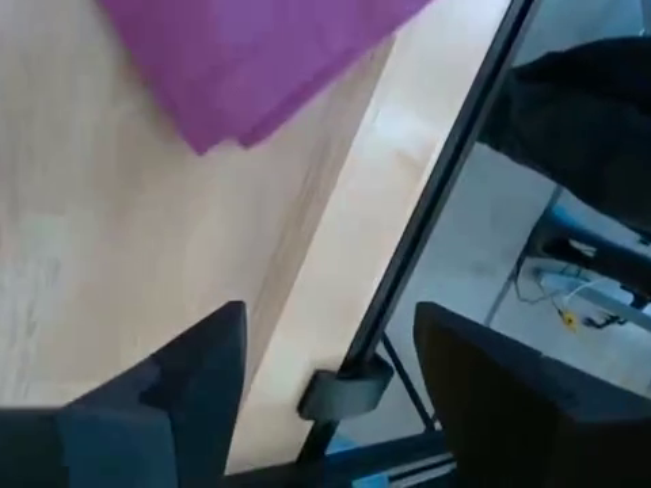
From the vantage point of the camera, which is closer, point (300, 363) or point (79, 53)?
point (79, 53)

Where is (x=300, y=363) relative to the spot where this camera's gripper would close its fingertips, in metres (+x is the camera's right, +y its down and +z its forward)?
(-0.015, 0.036, 0.094)

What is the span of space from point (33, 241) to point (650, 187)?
2.736ft

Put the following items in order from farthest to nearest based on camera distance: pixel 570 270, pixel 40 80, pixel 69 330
pixel 570 270
pixel 69 330
pixel 40 80

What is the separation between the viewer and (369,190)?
182 mm

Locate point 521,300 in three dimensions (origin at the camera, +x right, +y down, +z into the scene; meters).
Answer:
(0.962, 0.279, 2.221)

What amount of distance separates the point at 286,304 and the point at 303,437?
0.299 feet

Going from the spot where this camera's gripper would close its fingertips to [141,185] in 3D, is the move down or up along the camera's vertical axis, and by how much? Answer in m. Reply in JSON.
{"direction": "up", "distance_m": 0.037}

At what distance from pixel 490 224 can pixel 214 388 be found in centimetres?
186.3

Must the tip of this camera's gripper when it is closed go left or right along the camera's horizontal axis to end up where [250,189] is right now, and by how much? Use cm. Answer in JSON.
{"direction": "left", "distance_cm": 2.9}

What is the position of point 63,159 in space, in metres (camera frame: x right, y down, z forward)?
(-0.069, -0.022, 0.110)

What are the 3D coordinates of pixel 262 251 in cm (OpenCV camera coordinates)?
(-2.4, 0.3, 16.3)

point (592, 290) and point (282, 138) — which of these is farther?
point (592, 290)

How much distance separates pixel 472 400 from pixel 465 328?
0.01 m

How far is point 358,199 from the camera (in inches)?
7.11

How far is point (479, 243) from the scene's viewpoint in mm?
1817

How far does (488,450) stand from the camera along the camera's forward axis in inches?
3.01

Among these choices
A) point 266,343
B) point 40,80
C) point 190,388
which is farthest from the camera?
point 266,343

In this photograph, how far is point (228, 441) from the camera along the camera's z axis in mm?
87

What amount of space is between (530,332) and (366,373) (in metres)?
2.47

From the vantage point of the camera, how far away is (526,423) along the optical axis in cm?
6.7

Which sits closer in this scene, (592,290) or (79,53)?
(79,53)

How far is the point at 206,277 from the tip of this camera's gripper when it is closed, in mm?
63

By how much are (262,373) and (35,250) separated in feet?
0.35

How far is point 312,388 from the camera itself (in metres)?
0.21

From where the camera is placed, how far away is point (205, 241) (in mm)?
146

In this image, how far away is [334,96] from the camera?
0.15 meters
